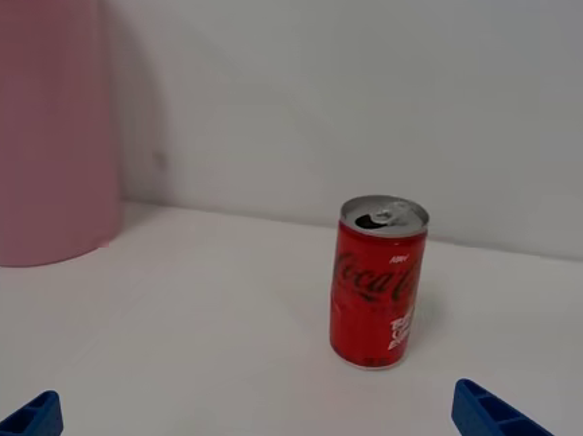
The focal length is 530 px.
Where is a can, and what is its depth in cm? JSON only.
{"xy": [379, 283], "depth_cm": 30.4}
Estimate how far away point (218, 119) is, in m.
0.492
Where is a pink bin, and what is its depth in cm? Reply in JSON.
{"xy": [24, 120], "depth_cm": 39.8}
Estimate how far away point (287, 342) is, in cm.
36.4
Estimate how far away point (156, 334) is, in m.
0.373
